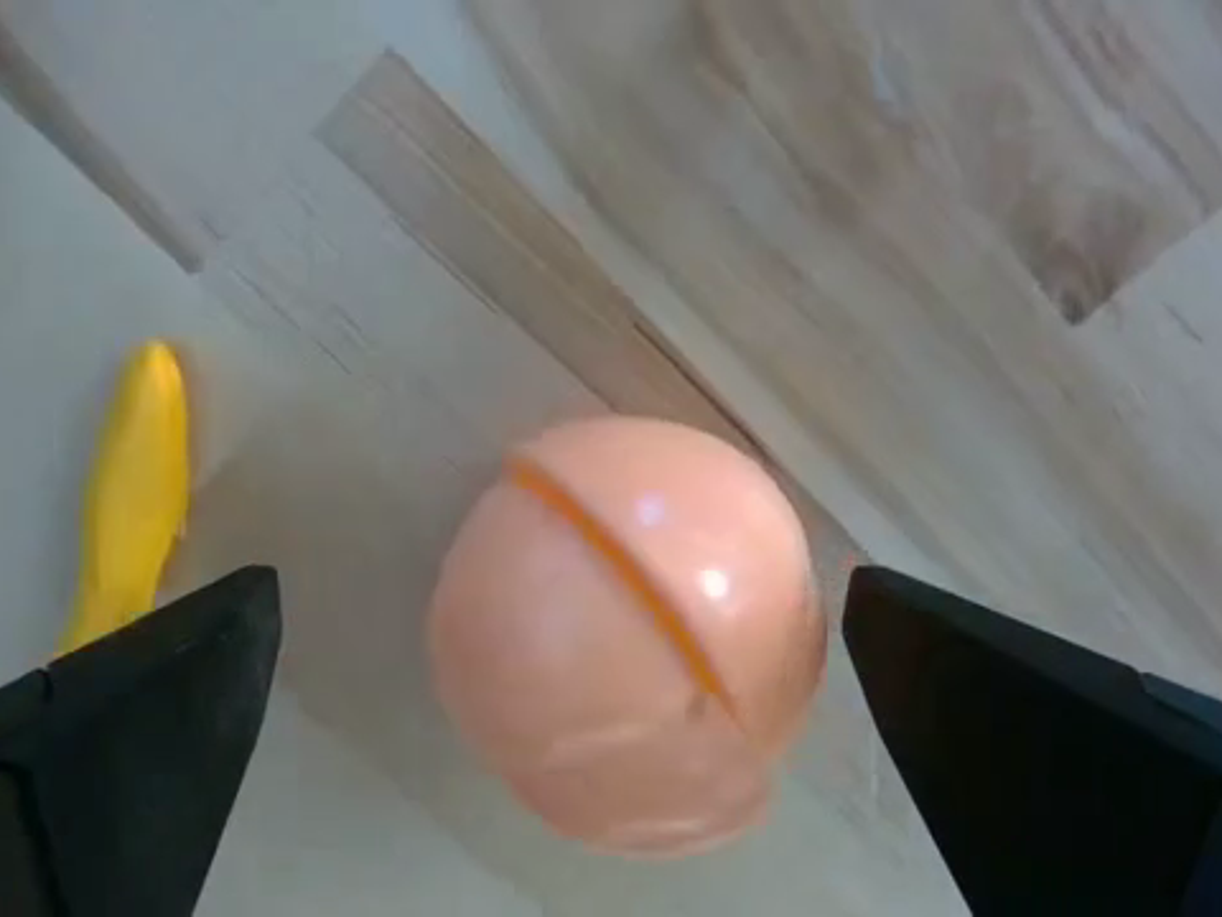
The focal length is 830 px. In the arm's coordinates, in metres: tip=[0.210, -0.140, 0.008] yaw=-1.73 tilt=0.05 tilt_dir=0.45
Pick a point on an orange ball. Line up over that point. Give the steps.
Orange ball: at (627, 632)
Going straight down, the gripper lands at: (584, 610)
Error right in the image ≈ 0.003 m
Error up in the image ≈ 0.006 m, ignoring height (the point only appears below the landing spot because of the viewpoint)
Image right, in the arm's axes = (cos(yaw), sin(yaw)) = (cos(-1.73), sin(-1.73)) = (-0.159, -0.987)
Image up, in the arm's axes = (-sin(yaw), cos(yaw)) = (0.987, -0.159)
Move = error right × image right + error up × image up = 0.003 × (-0.159, -0.987) + 0.006 × (0.987, -0.159) = (0.005, -0.004) m
New position = tip + move = (0.210, -0.140) + (0.005, -0.004) = (0.215, -0.144) m
Length of the move = √(0.005² + (-0.004)²) = 0.006 m
Lined up to begin with (within 0.02 m)? 0.006 < 0.02, so yes
